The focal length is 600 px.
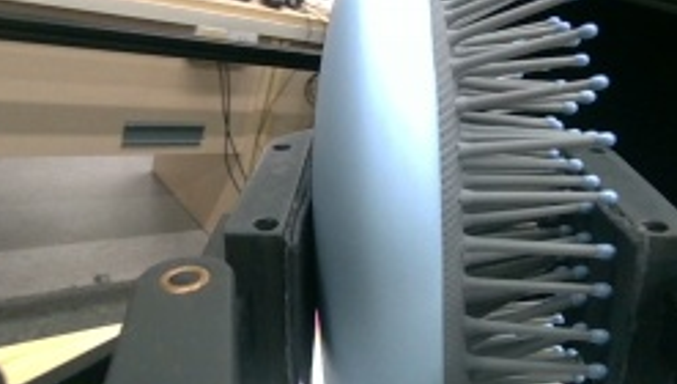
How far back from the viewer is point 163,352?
6.5 centimetres

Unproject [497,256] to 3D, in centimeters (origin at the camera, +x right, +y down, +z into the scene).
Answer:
(2.4, 1.0, 9.0)

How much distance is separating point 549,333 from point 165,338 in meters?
0.053

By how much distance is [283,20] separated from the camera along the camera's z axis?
1.543 meters

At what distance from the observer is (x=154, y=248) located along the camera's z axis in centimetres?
176.0

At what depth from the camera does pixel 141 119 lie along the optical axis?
58.33 inches

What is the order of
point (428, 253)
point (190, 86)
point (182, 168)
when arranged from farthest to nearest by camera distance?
point (182, 168) > point (190, 86) > point (428, 253)

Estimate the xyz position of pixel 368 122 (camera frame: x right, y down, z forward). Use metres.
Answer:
(0.004, -0.010, 0.080)

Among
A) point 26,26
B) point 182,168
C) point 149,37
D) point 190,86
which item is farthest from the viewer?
point 182,168

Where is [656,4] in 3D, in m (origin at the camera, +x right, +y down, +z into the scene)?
(0.628, -0.370, 1.112)

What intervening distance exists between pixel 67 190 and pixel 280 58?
103.2 cm

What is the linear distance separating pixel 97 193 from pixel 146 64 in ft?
2.311

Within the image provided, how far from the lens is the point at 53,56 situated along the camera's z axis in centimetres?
128.9

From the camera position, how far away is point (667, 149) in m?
1.173

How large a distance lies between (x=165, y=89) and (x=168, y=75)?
0.036 metres

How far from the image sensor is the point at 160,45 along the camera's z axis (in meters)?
1.080

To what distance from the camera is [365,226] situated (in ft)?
0.260

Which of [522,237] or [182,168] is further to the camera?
[182,168]

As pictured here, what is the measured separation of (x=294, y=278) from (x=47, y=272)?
1.635 meters

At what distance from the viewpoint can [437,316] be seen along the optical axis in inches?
3.04

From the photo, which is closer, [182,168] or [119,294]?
[119,294]

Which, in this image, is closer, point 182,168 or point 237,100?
point 237,100

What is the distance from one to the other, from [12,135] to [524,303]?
4.776ft
